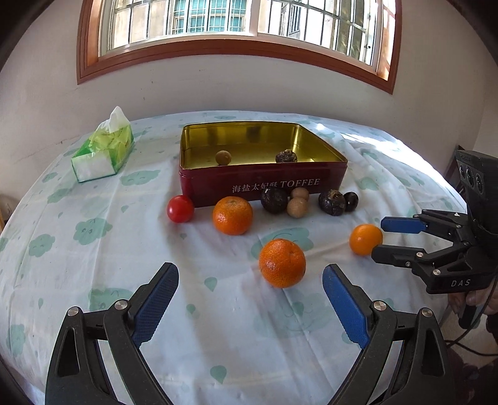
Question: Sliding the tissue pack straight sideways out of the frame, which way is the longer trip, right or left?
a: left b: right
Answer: b

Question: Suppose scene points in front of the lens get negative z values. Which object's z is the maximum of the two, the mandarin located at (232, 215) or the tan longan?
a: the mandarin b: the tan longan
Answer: a

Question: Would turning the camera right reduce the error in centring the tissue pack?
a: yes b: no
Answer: b

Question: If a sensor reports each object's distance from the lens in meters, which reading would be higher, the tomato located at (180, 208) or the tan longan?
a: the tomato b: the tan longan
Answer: b

